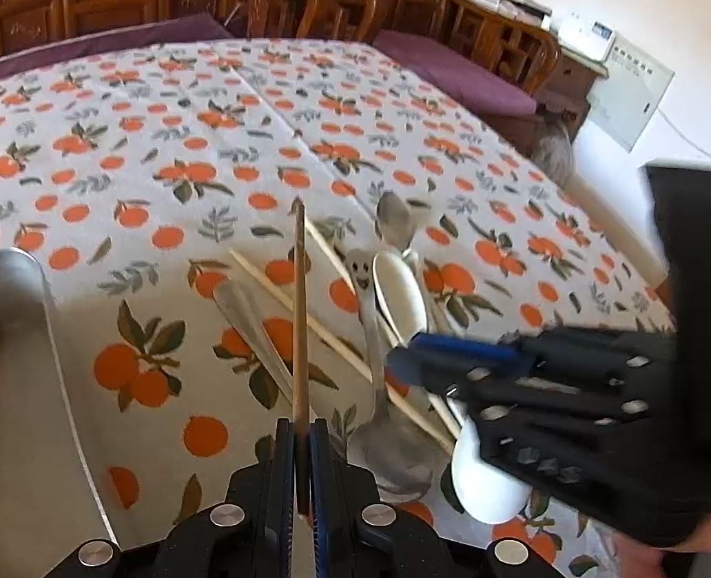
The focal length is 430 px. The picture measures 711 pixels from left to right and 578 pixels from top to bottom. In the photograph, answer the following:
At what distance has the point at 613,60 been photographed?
4.327ft

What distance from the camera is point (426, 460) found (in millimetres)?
201

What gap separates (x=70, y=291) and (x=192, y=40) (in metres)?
0.873

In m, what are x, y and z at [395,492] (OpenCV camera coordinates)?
(0.021, 0.096, 0.185)

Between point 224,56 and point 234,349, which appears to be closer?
point 234,349

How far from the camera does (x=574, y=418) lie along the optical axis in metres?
0.121

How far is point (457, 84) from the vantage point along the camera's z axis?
946 mm

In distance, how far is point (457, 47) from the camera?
134.8 cm

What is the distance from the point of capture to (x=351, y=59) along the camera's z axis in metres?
0.595

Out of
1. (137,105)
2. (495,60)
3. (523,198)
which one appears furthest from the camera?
(495,60)

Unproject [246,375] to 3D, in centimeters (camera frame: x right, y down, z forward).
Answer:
(-5.5, 4.3, 20.6)

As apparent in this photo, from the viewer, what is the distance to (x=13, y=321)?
177 mm

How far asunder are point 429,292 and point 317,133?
0.677 feet

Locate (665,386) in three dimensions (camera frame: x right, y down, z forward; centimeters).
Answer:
(11.5, 3.2, 12.2)

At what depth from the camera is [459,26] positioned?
130.7 centimetres

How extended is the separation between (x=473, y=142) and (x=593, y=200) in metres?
1.492

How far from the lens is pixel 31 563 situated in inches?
4.34

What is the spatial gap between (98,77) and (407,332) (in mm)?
470

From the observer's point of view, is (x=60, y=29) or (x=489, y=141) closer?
(x=489, y=141)

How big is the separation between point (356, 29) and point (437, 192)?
598 millimetres

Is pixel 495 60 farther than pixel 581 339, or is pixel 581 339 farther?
pixel 495 60

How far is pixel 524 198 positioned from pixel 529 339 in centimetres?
28.8

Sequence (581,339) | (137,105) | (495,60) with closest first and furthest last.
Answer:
(581,339)
(137,105)
(495,60)
